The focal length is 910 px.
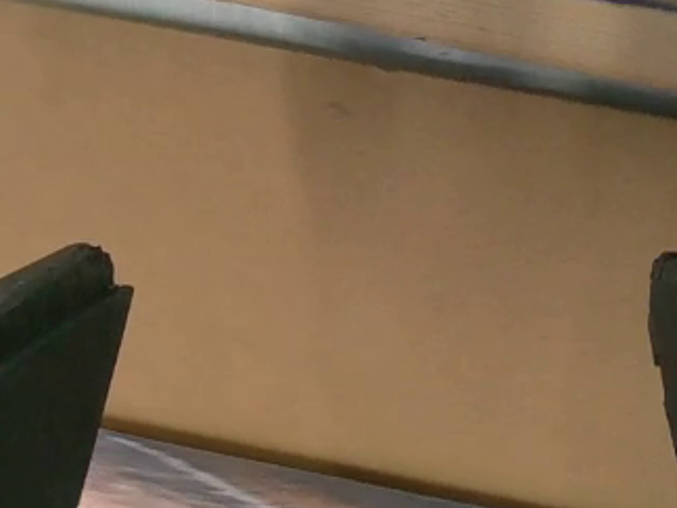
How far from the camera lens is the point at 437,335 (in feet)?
0.760

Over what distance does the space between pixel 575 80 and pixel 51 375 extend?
11.9 cm

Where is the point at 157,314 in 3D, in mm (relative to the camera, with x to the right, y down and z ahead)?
(-50, 17, 263)

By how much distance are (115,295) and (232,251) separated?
91mm

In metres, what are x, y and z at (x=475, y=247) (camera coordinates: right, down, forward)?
(0.033, -0.002, 0.215)

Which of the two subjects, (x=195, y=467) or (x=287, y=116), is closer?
(x=287, y=116)

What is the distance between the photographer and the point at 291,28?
20.5cm

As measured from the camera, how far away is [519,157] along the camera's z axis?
0.651ft

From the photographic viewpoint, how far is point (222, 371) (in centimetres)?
26.5

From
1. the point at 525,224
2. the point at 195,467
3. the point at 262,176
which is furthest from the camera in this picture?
the point at 195,467

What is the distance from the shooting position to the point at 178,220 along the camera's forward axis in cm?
24.3

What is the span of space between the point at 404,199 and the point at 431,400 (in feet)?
0.194

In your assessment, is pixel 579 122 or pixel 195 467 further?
pixel 195 467

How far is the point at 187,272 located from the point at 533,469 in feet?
0.351

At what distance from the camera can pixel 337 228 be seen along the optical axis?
227mm

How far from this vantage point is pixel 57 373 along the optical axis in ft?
0.418

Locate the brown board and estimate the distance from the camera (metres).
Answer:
[159,155], 0.235 metres

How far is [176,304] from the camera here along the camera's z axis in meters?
0.258
